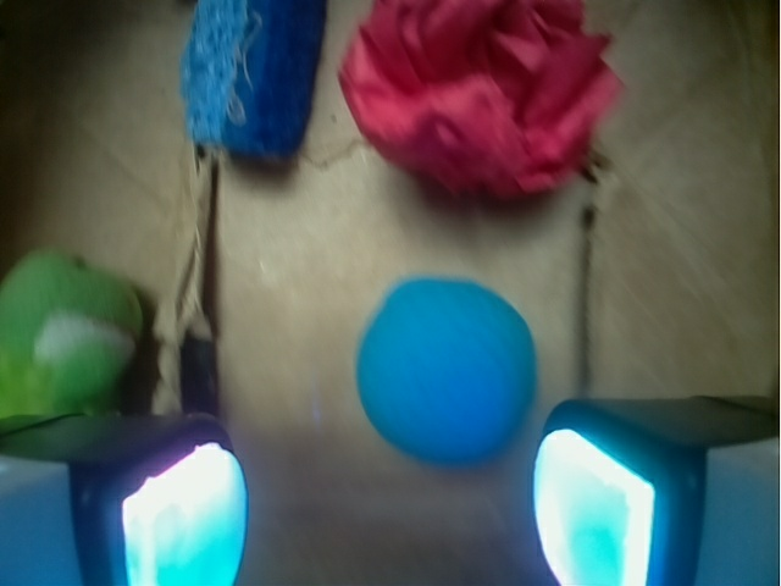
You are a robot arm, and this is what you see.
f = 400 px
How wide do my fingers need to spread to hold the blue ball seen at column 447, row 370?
Measured across, the blue ball seen at column 447, row 370 comes to 3.7 centimeters.
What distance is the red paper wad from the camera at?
The z-distance from the camera to the red paper wad is 7.0 centimeters.
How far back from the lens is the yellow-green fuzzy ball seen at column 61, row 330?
The z-distance from the camera to the yellow-green fuzzy ball seen at column 61, row 330 is 8.2 centimeters.
